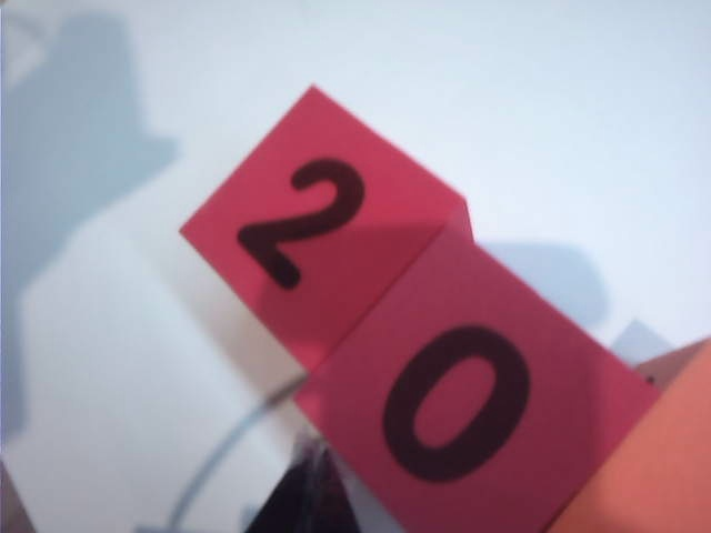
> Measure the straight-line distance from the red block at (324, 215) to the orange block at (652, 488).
3.1 inches
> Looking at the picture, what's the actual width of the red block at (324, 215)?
1.9 inches
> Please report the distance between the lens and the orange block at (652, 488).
3.3 inches
